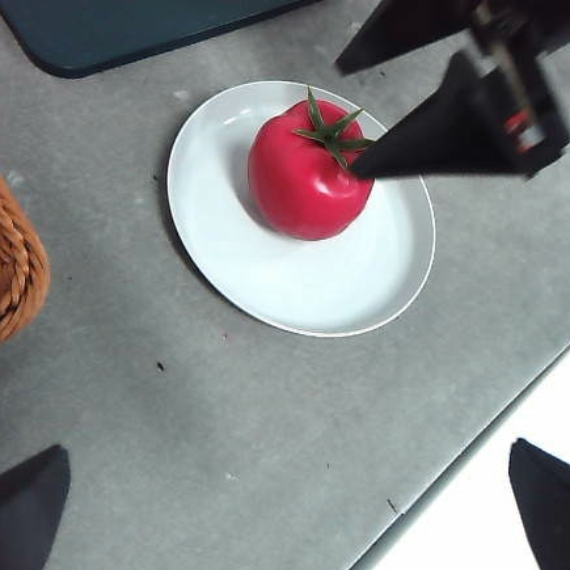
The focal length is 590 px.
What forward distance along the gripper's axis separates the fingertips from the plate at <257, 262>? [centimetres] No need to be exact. The plate at <257, 262>: 26 centimetres.
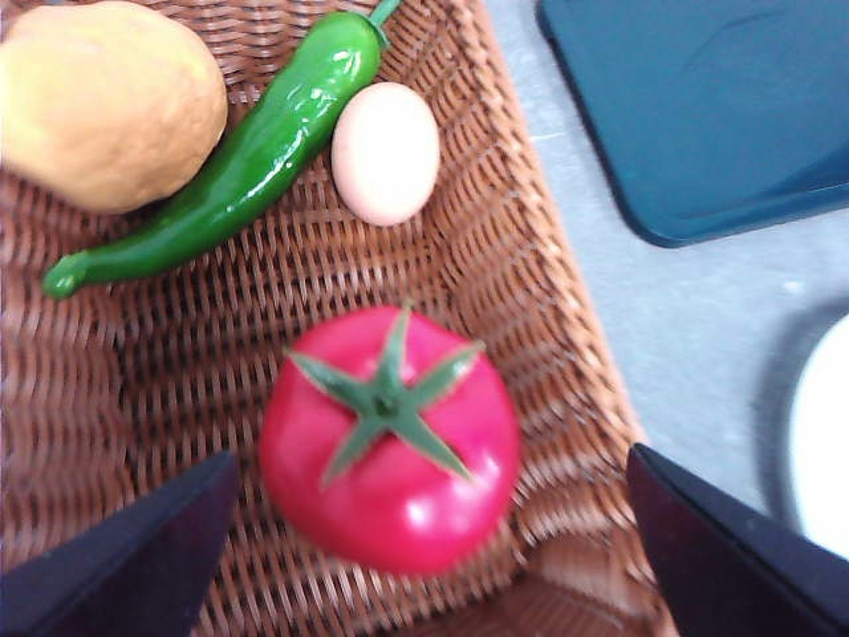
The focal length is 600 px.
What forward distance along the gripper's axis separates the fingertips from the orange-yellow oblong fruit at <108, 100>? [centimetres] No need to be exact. The orange-yellow oblong fruit at <108, 100>: 9 centimetres.
